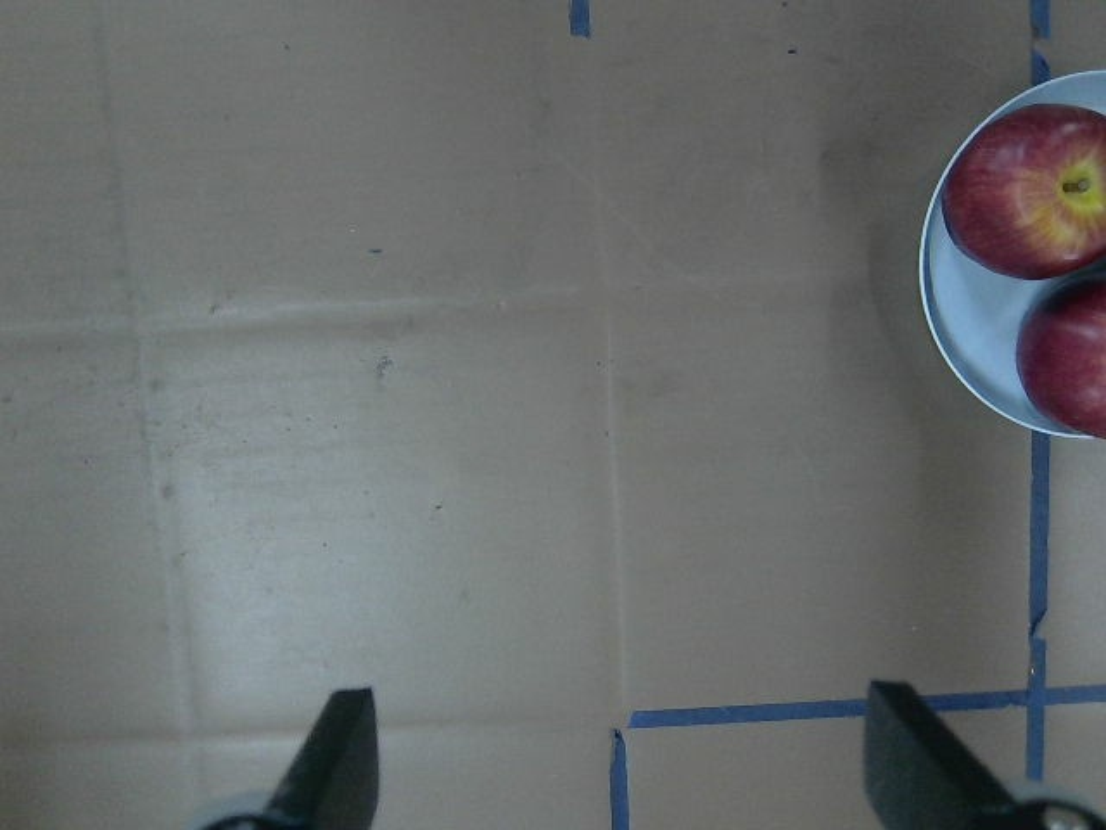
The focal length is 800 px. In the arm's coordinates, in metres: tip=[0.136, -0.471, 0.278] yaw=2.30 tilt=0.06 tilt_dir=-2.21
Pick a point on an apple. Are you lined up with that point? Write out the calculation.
Apple: pixel (1023, 199)
Going straight down, the gripper lands at: (587, 496)
Gap right in the picture ≈ 0.192 m
Gap up in the picture ≈ 0.138 m
Picture right, in the arm's axes = (cos(yaw), sin(yaw)) = (cos(2.30), sin(2.30)) = (-0.666, 0.746)
Picture up, in the arm's axes = (-sin(yaw), cos(yaw)) = (-0.746, -0.666)
Move = gap right · picture right + gap up · picture up = 0.192 · (-0.666, 0.746) + 0.138 · (-0.746, -0.666) = (-0.231, 0.051) m
Goal = tip + move = (0.136, -0.471) + (-0.231, 0.051) = (-0.095, -0.420) m
Distance to move = √((-0.231)² + 0.051²) = 0.237 m
Lined up (within 0.02 m)? 0.237 ≥ 0.02, so no
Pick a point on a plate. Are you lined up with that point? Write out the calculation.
Plate: pixel (977, 306)
Going straight down, the gripper lands at: (587, 496)
Gap right in the picture ≈ 0.203 m
Gap up in the picture ≈ 0.097 m
Picture right, in the arm's axes = (cos(yaw), sin(yaw)) = (cos(2.30), sin(2.30)) = (-0.666, 0.746)
Picture up, in the arm's axes = (-sin(yaw), cos(yaw)) = (-0.746, -0.666)
Move = gap right · picture right + gap up · picture up = 0.203 · (-0.666, 0.746) + 0.097 · (-0.746, -0.666) = (-0.208, 0.087) m
Goal = tip + move = (0.136, -0.471) + (-0.208, 0.087) = (-0.072, -0.384) m
Distance to move = √((-0.208)² + 0.087²) = 0.225 m
Lined up (within 0.02 m)? 0.225 ≥ 0.02, so no
